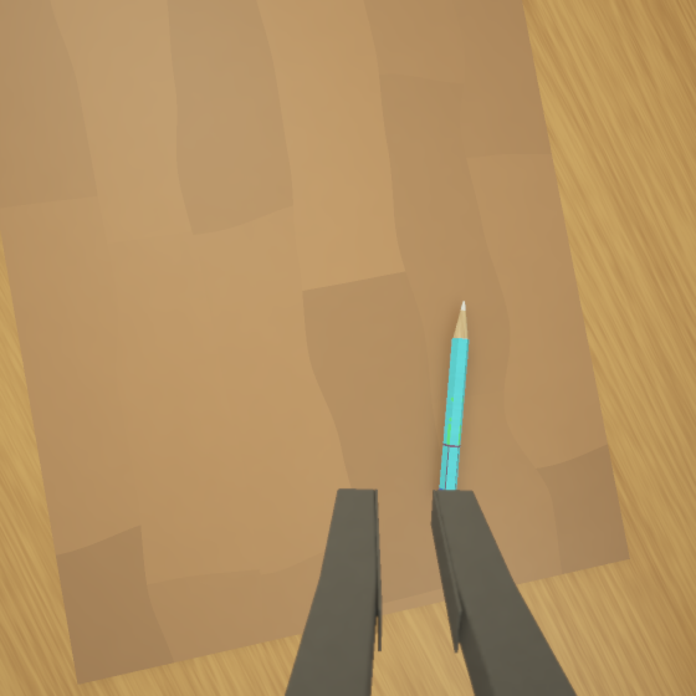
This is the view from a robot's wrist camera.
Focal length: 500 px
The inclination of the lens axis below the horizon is 85°.
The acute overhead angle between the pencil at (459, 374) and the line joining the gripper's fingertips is 85°.
